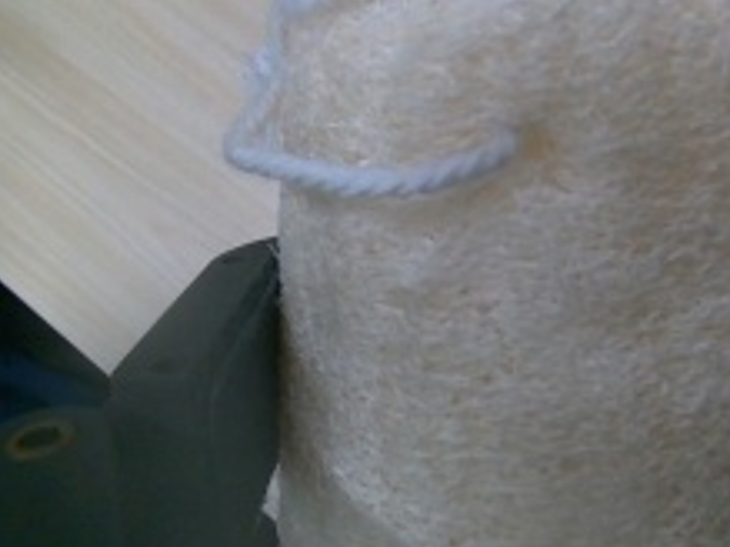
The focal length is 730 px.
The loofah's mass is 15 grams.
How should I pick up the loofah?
Grip it gently around its body, keeping the cord clear of the fingers.

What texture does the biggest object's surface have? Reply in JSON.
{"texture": "rough and fibrous"}

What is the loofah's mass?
The loofah's mass is 15 grams.

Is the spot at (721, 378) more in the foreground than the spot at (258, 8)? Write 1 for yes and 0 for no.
1

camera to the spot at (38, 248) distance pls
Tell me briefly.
Roughly 34.6 centimetres from the viewpoint.

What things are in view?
Loofah, cord, dark gripper part, wooden surface

